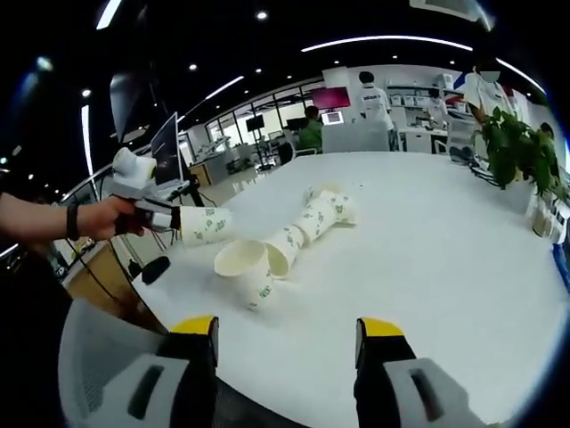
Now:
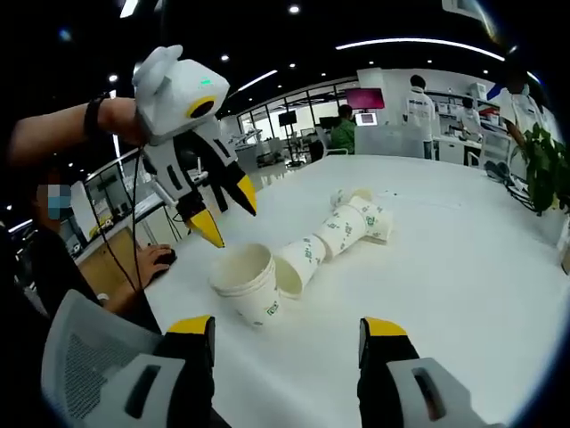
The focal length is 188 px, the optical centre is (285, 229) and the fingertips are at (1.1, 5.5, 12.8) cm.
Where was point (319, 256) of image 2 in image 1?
[299, 241]
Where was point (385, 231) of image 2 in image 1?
[352, 216]
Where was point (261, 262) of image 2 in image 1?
[256, 252]
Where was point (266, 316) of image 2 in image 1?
[260, 298]
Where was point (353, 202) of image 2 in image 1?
[323, 195]
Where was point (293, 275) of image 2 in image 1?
[280, 258]
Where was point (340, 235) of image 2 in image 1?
[315, 223]
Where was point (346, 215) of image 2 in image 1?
[318, 206]
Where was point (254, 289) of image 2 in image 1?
[251, 275]
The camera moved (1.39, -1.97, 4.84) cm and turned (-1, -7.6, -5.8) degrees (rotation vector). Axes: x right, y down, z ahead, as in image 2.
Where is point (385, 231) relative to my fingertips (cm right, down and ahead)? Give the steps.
Match in image 1: (352, 216)
Lens distortion: small
Without the rotation = (352, 216) rotated by (1, 7.6, 5.8) degrees = (383, 220)
Parallax in y = 220 - 231 = -11 px
Pixels from centre = 220 - 229 = -9 px
Depth = (focal length * move down - pixels from centre * move ahead) / parallax = (188 * (-1.97) - (-9) * 4.84) / (-11) = (-370.36 - (-43.56)) / (-11) = -326.8 / (-11) = 29.7 cm
Right of the camera: about 17.5 cm
Down from the camera: about 0.3 cm
Offset = (right, down, depth) - fingertips = (17.5, 0.3, 29.7) - (1.1, 5.5, 12.8) = (16.4, -5.2, 16.9) cm
Would closing now pinch that exact spot? no
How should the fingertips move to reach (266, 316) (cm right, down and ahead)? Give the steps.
Match in image 1: (260, 298)
Lens distortion: too large to triangulate
Depth: about 21.0 cm
Right of the camera: about -2.3 cm
Down from the camera: about 10.5 cm
Offset = (right, down, depth) - fingertips = (-2.3, 10.5, 21.0) - (1.1, 5.5, 12.8) = (-3.4, 5.0, 8.2) cm
Would closing now pinch that exact spot? no
